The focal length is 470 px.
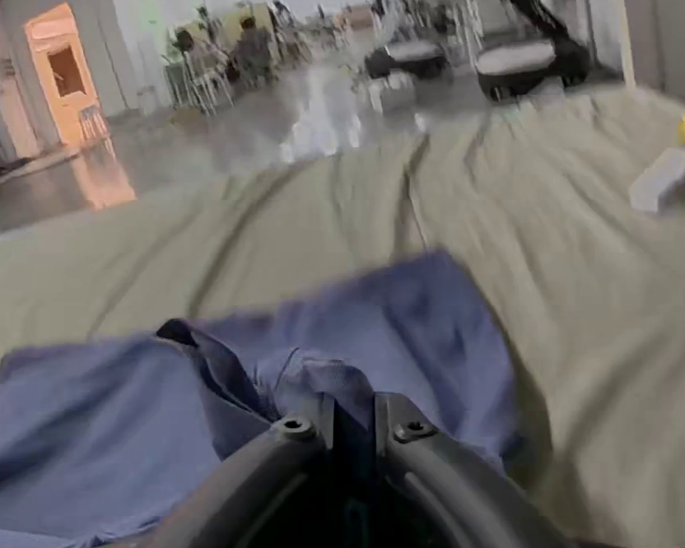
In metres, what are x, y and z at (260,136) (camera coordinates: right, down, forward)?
(-0.688, -1.132, 3.722)

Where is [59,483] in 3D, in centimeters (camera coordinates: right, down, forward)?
(-25.7, 20.2, 35.8)

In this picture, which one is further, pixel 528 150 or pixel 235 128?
pixel 235 128

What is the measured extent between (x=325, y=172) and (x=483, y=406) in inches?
26.73

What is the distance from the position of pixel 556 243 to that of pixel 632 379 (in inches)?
8.93

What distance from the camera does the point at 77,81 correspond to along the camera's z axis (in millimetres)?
6440

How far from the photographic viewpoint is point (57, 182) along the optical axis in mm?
4582

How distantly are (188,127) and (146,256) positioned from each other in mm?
4846

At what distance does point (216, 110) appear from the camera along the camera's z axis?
5459 mm

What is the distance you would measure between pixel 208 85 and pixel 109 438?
240.49 inches

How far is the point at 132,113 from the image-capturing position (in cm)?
661.0

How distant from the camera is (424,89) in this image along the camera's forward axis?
3612mm

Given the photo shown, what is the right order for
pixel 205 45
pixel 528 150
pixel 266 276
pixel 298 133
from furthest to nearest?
pixel 205 45 → pixel 298 133 → pixel 528 150 → pixel 266 276

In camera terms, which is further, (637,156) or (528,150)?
(528,150)

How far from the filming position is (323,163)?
0.973m

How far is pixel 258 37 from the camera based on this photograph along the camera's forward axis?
5998 mm

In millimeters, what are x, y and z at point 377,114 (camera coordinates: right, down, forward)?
(260, -1181, 3327)

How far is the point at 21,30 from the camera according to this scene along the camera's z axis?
19.413ft

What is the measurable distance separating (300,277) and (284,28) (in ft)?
22.986

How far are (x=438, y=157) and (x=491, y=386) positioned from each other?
578 millimetres

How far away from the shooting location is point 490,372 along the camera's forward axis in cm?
36.6

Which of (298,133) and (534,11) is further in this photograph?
(298,133)

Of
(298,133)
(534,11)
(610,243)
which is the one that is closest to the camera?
(610,243)
